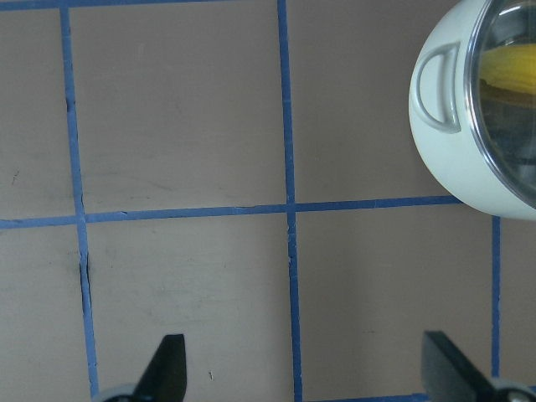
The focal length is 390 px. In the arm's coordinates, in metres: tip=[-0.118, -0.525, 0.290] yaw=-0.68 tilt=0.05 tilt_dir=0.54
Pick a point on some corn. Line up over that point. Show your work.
Corn: pixel (507, 66)
Where the gripper would land: (277, 237)
Gap right in the picture ≈ 0.211 m
Gap up in the picture ≈ 0.170 m
Picture right, in the arm's axes = (cos(yaw), sin(yaw)) = (cos(-0.68), sin(-0.68)) = (0.778, -0.629)
Picture up, in the arm's axes = (-sin(yaw), cos(yaw)) = (0.629, 0.778)
Move = gap right × picture right + gap up × picture up = 0.211 × (0.778, -0.629) + 0.170 × (0.629, 0.778) = (0.271, 0.000) m
New position = tip + move = (-0.118, -0.525) + (0.271, 0.000) = (0.153, -0.525) m
Distance to move = √(0.271² + 0.000²) = 0.271 m
Lined up to begin with (within 0.02 m)? 0.271 ≥ 0.02, so no
